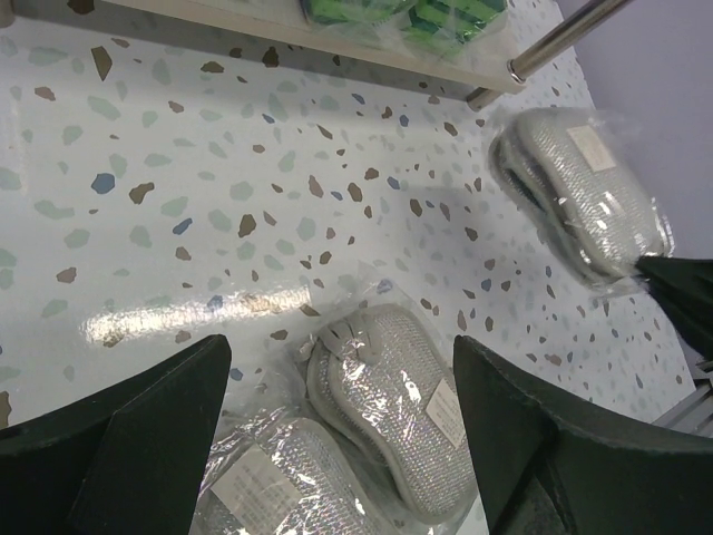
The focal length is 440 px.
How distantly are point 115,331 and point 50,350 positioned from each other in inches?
1.28

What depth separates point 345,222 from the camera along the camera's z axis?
0.375 metres

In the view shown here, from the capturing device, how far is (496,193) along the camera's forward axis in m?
0.511

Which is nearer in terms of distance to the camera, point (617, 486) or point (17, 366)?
point (617, 486)

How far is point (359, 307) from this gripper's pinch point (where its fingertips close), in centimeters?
21.0

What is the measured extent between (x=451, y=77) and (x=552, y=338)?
12.02 inches

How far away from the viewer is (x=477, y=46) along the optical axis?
0.452 meters

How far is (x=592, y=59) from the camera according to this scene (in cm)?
76.9

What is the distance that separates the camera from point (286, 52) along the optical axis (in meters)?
0.390

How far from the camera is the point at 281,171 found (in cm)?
35.2

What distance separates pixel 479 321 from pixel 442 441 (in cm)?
16.7

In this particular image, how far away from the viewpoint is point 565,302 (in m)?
0.530

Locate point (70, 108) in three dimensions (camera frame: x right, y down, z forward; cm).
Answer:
(-18.8, -10.4, 27.5)

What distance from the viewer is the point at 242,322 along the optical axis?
300mm

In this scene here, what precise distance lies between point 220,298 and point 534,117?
268mm

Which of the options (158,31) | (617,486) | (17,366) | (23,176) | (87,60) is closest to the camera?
(617,486)

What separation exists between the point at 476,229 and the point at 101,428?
437 millimetres

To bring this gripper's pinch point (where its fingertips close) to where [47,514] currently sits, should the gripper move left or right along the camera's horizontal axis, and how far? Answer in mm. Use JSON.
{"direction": "left", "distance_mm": 37}

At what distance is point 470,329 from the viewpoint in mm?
424

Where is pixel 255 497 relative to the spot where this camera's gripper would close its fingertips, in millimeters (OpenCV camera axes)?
(-47, 91, 71)

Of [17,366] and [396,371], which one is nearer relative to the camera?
[17,366]

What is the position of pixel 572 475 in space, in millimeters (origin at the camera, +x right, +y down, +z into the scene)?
(32, 32, 66)

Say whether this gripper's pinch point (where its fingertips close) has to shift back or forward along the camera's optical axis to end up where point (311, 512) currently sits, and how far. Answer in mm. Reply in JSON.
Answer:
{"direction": "forward", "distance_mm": 85}

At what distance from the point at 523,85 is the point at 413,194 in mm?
193

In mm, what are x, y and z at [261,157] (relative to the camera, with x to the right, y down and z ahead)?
(-81, -90, 345)

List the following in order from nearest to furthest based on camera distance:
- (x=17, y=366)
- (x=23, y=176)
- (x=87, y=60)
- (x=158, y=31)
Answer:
(x=17, y=366)
(x=23, y=176)
(x=87, y=60)
(x=158, y=31)
